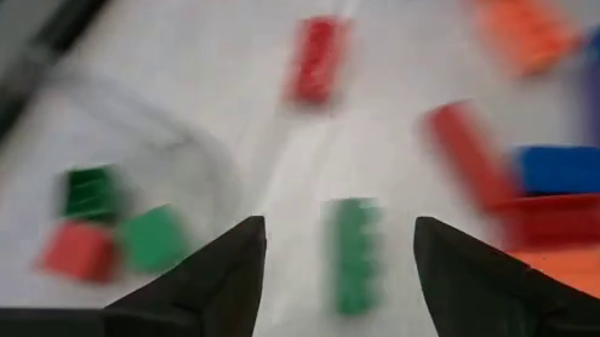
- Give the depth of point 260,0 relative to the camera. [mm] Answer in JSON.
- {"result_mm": 337}
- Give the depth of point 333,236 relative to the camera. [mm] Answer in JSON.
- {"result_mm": 227}
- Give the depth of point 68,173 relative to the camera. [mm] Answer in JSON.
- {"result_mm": 249}
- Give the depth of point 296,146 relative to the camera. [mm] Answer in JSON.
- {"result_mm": 283}
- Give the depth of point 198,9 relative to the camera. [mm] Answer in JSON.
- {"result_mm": 334}
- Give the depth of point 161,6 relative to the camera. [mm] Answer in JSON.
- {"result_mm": 336}
